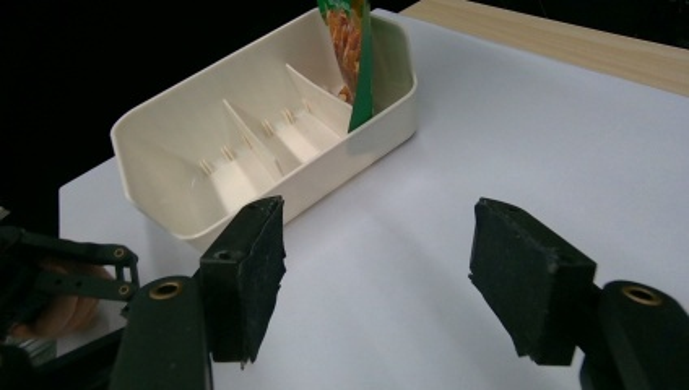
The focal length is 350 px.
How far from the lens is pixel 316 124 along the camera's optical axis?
37.3 centimetres

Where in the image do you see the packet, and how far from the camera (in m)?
[350,41], 0.279 m

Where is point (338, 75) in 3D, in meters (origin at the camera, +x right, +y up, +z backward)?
(-0.006, 0.132, -0.392)

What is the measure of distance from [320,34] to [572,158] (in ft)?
0.837

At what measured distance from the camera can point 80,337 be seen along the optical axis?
0.280m

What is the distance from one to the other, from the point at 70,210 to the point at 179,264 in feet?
0.694

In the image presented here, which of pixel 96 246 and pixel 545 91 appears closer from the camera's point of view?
pixel 96 246

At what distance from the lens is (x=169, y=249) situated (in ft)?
1.046

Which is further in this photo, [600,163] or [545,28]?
[545,28]

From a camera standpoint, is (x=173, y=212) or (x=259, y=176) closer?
(x=173, y=212)

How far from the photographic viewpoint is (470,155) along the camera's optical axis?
0.287m

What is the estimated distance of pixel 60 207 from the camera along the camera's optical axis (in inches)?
16.53

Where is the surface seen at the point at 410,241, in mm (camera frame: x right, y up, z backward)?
(47, -33, -252)

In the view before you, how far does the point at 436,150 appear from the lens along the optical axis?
30.1cm

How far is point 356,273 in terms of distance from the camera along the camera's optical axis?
0.248 m

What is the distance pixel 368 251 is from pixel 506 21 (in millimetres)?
376

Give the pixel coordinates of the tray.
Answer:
[147, 138]

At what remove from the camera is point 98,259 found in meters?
0.208

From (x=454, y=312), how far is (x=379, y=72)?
23.0 cm
